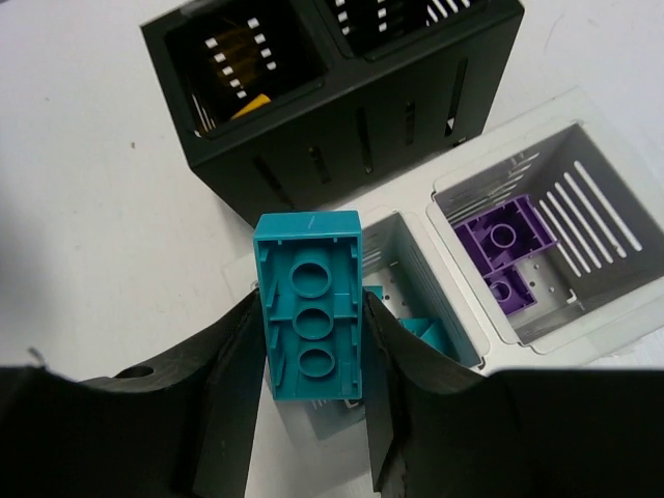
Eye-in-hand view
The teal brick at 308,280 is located 2.4 centimetres from the end effector's fingertips.
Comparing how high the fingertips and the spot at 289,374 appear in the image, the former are higher.
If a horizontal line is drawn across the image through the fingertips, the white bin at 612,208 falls above it.
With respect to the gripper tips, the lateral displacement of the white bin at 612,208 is 13.6 centimetres right.
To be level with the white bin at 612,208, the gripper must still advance 5.4 centimetres.
